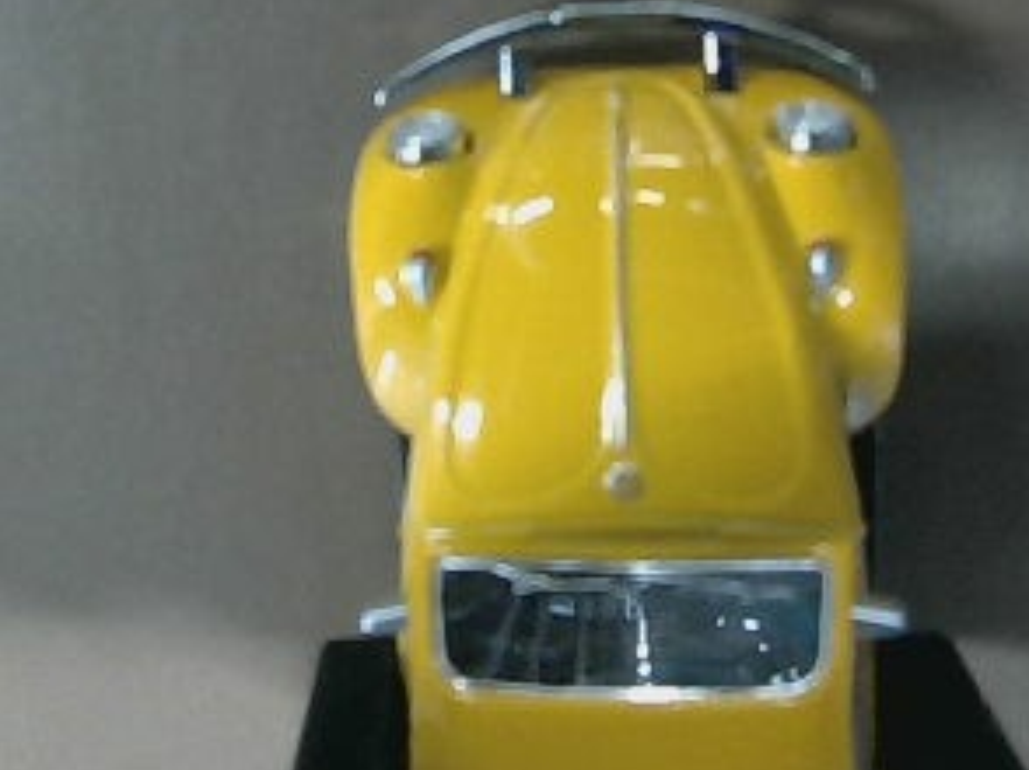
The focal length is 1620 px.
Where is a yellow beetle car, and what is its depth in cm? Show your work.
Position in the image: (624, 208)
Opposite edges: (407, 497), (855, 497)
Size in pixels = 855 - 407 = 448 px
Physical size: about 3.5 cm
Depth = focal length * physical size / size in pixels = 1620 * 3.5 / 448 = 12.7 cm
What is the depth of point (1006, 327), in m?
0.16
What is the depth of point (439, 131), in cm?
13.8
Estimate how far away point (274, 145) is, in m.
0.16
